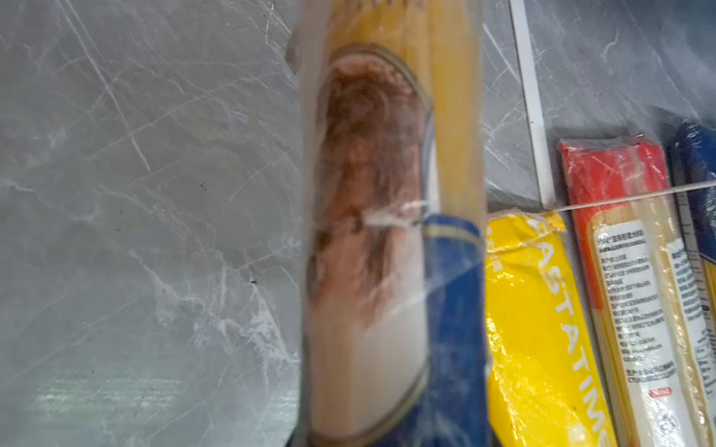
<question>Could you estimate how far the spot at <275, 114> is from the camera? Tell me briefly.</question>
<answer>The distance between the lens and the spot at <275, 114> is 21.6 cm.</answer>
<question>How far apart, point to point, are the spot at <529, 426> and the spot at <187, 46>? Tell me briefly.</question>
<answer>Going straight from the spot at <529, 426> to the spot at <187, 46> covers 25.8 cm.</answer>
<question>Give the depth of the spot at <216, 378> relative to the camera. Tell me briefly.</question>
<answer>From the lens, the spot at <216, 378> is about 20.0 cm away.</answer>
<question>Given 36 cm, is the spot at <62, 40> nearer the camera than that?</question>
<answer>Yes</answer>
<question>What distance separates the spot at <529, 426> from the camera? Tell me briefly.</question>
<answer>The depth of the spot at <529, 426> is 20.4 cm.</answer>
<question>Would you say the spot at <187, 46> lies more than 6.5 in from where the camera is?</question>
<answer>Yes</answer>
